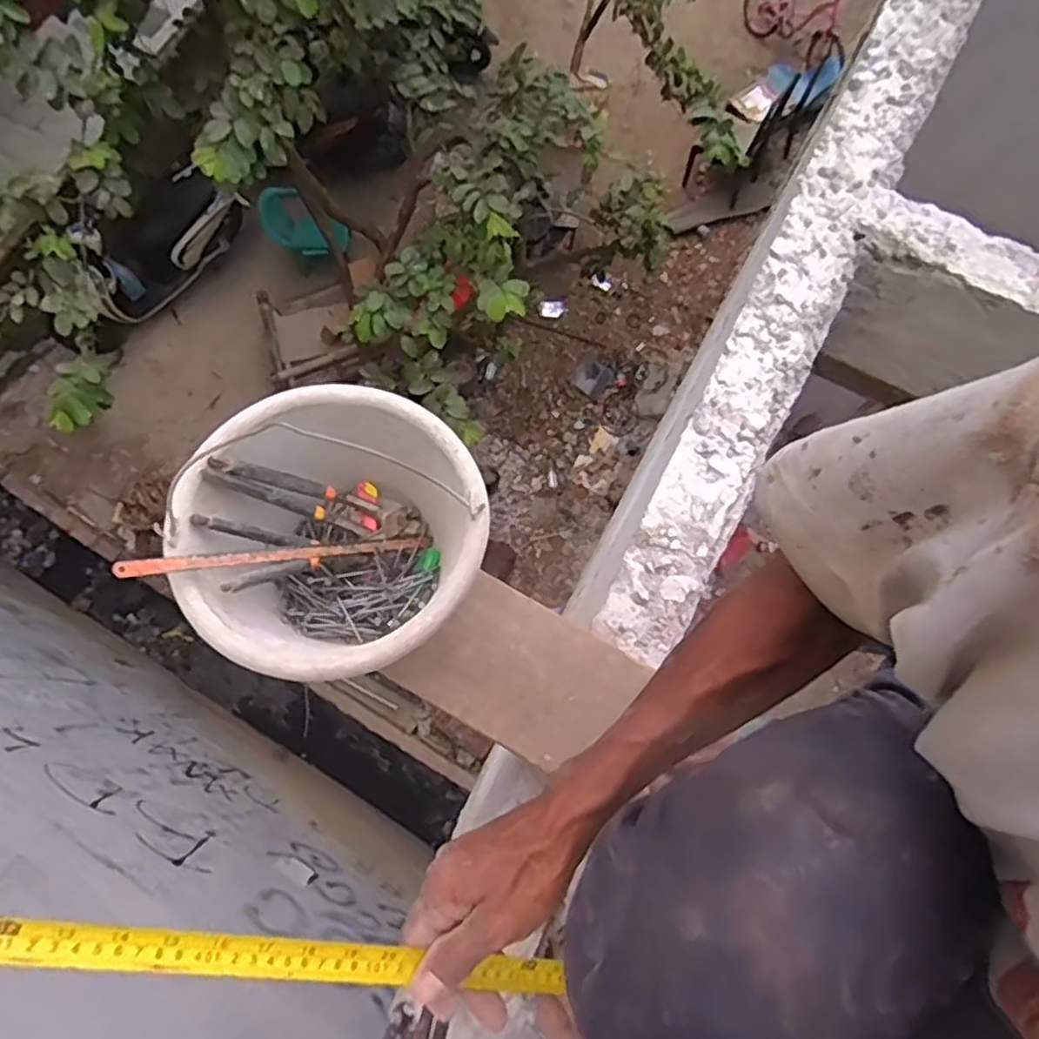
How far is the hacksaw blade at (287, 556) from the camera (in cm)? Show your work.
Edges: (111, 572), (423, 546)
Real span ≈ 28.2 cm
Span in the image = √((423 − 111)² + (572 − 546)²) = 313 px
Focal length ≈ 700 px
Depth = focal length × real span ÷ span in the image = 700 × 28.2 ÷ 313 = 63.1 cm
